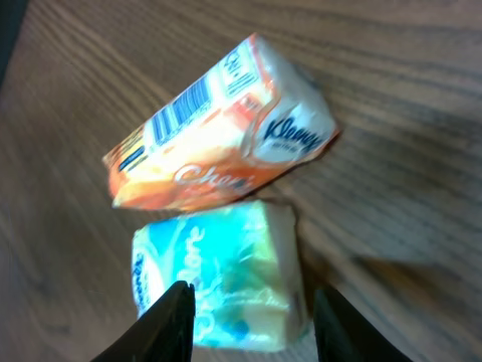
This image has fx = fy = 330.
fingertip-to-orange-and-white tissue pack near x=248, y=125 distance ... 5.2 cm
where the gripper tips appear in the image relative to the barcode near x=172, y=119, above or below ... below
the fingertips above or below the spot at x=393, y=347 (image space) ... above
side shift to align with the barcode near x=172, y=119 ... 3.0 cm left
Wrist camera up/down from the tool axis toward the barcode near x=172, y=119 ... up
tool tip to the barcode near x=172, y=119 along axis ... 3.5 cm
